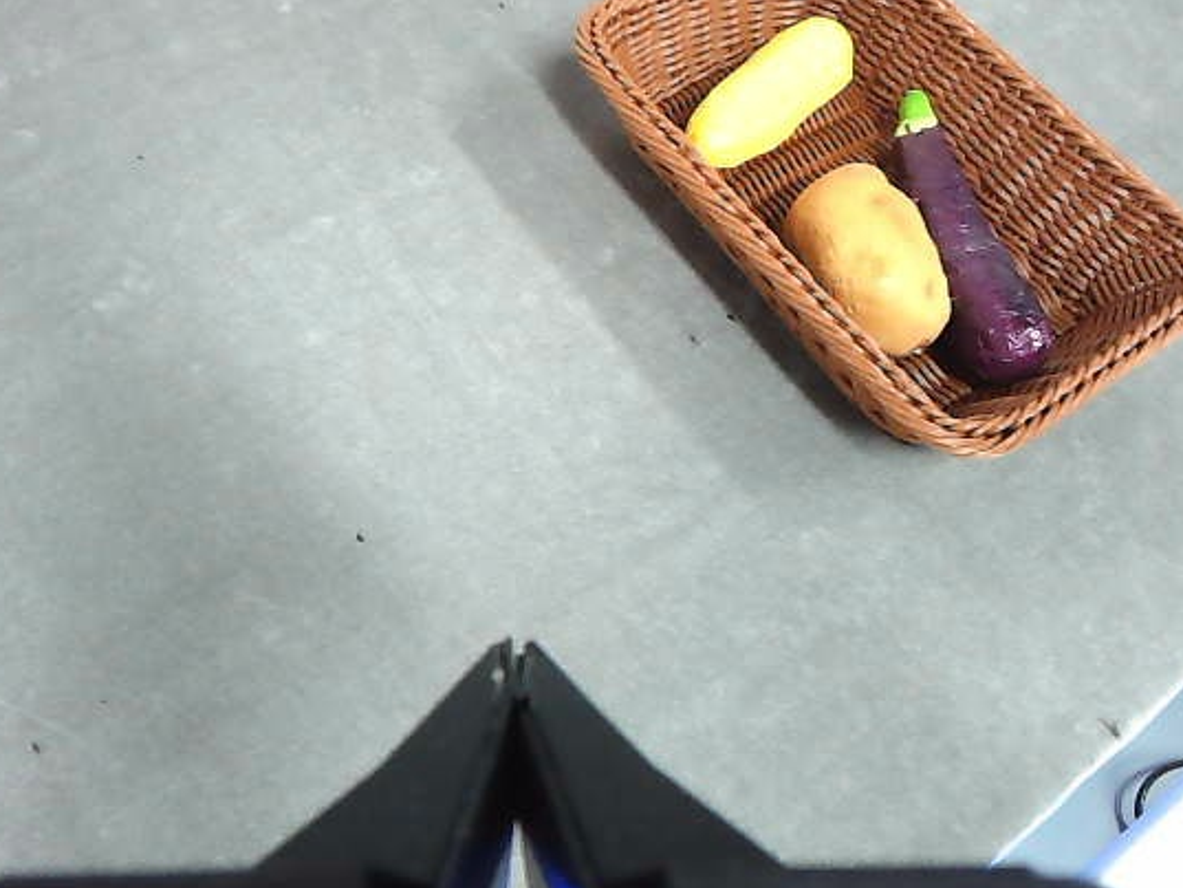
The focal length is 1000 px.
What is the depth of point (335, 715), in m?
0.397
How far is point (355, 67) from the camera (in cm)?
55.3
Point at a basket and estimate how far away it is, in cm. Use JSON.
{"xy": [1115, 274], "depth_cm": 47.6}
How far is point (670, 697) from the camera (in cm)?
41.2
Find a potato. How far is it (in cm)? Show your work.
Pixel: (866, 258)
Opposite edges: (814, 183), (941, 329)
Size in pixels = √((941 − 814)² + (329 − 183)²) = 194 px
True size ≈ 9.0 cm
Depth = focal length × true size / size in pixels = 1000 × 9.0 / 194 = 46.4 cm
